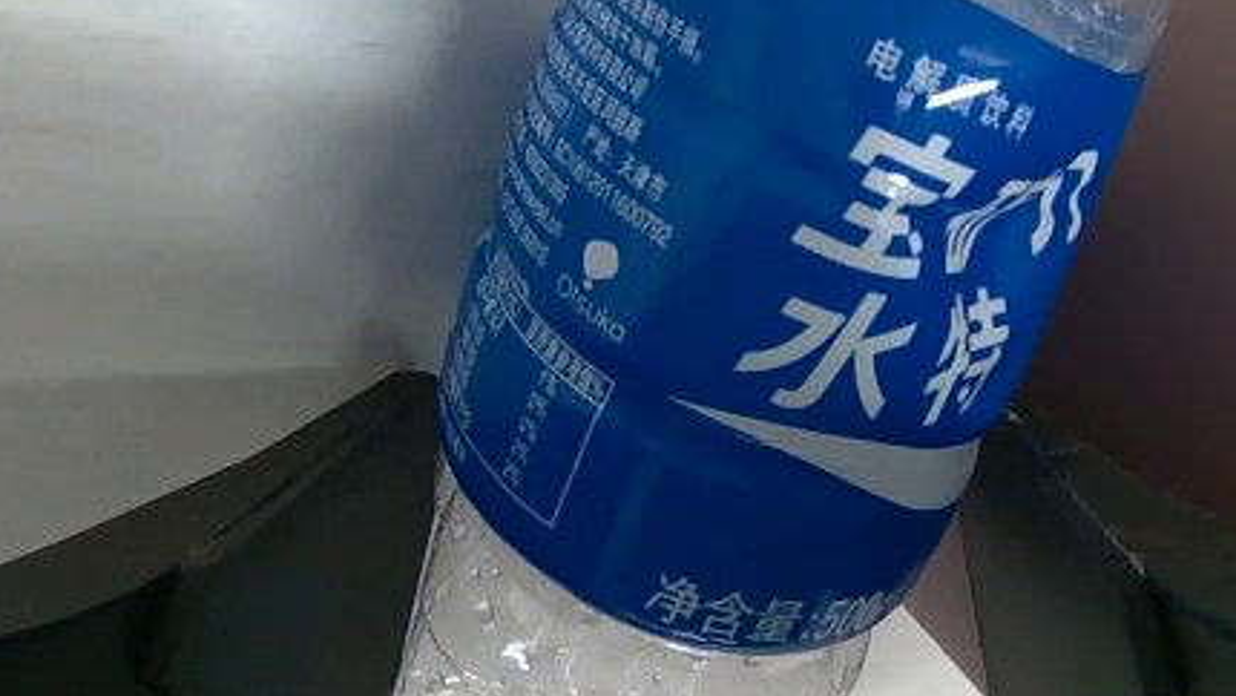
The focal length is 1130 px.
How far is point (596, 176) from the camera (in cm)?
10.1
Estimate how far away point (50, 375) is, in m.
0.119
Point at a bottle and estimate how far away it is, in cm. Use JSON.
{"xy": [855, 30], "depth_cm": 9.0}
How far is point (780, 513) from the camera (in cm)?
10.4
